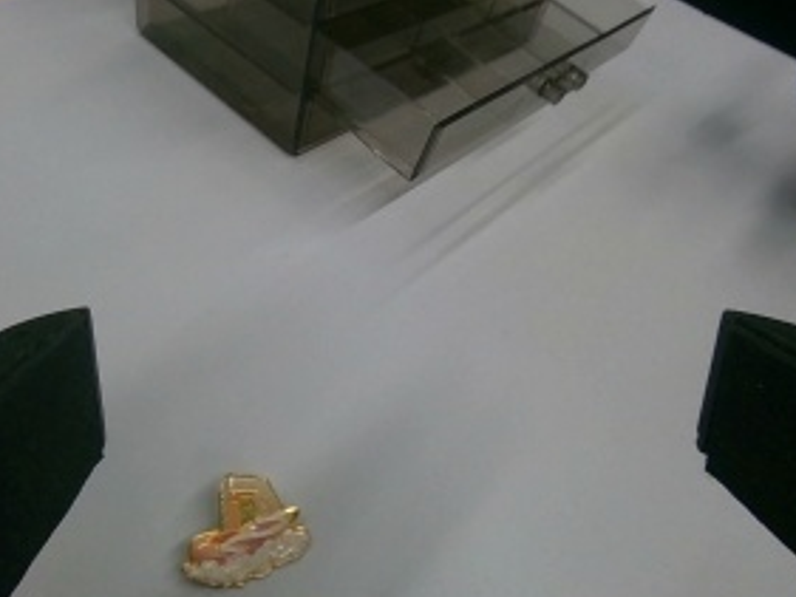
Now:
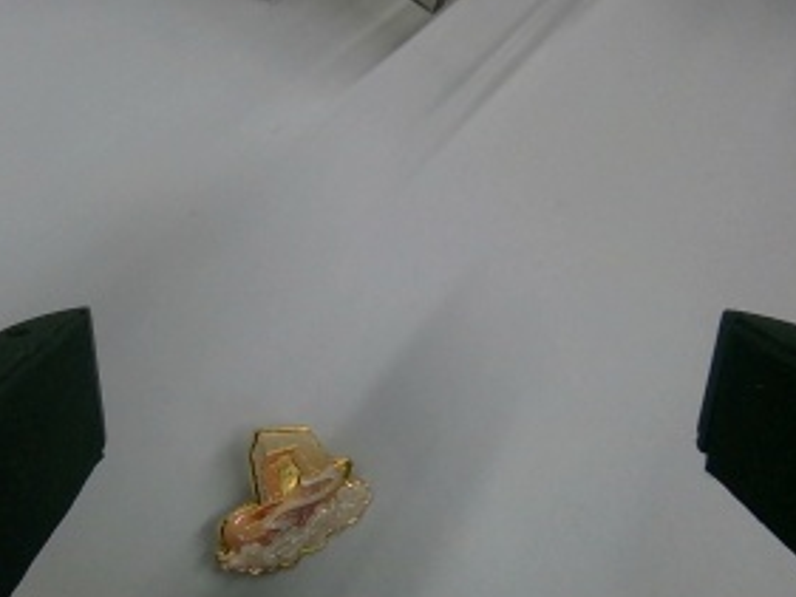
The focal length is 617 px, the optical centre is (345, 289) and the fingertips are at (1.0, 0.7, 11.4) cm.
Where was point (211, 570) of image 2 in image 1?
[179, 577]
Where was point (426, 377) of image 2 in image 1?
[388, 448]
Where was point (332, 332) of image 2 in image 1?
[301, 410]
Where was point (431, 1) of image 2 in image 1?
[410, 172]
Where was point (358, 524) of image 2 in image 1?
[299, 562]
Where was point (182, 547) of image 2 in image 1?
[159, 558]
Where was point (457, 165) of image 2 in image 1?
[426, 294]
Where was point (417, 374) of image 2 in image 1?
[380, 445]
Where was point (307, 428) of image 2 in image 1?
[266, 478]
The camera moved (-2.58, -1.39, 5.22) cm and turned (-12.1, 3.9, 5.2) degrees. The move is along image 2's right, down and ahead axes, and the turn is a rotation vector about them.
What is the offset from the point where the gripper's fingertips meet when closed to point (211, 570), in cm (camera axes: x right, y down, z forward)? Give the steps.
Same point in image 1: (179, 577)
Lens distortion: small
Corrected for the turn = (179, 577) rotated by (12.1, -3.9, -5.2) degrees = (167, 449)
Disparity in y = 449 - 570 = -121 px
Pixels from centre = 449 - 289 = 160 px
Depth = (focal length · move down - pixels from centre · move ahead) / disparity = (617 · (-1.39) - 160 · 5.22) / (-121) = (-857.63 - 835.2) / (-121) = -1692.83 / (-121) = 14.0 cm
Right of the camera = (x - centre x) · depth / focal length = (211 - 345) · 14.0 / 617 = -3.0 cm
Down from the camera = (y - centre y) · depth / focal length = (570 - 289) · 14.0 / 617 = 6.4 cm
From the fingertips = (right, down, depth) - fingertips = (-3.0, 6.4, 14.0) - (1.0, 0.7, 11.4) = (-4.0, 5.7, 2.6) cm
Between the fingers? no
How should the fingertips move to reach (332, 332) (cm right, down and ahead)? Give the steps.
Same point in image 1: (301, 410)
Lens distortion: small
Corrected for the turn = (301, 410) rotated by (12.1, -3.9, -5.2) degrees = (265, 284)
Disparity in x = 265 - 332 = -67 px
Pixels from centre = 265 - 345 = -80 px
Depth = (focal length · move right - pixels from centre · move ahead) / disparity = (617 · (-2.58) - (-80) · 5.22) / (-67) = (-1591.86 - (-417.6)) / (-67) = -1174.26 / (-67) = 17.5 cm
Right of the camera = (x - centre x) · depth / focal length = (332 - 345) · 17.5 / 617 = -0.4 cm
Down from the camera = (y - centre y) · depth / focal length = (332 - 289) · 17.5 / 617 = 1.2 cm
From the fingertips = (right, down, depth) - fingertips = (-0.4, 1.2, 17.5) - (1.0, 0.7, 11.4) = (-1.4, 0.5, 6.1) cm
Between the fingers? no
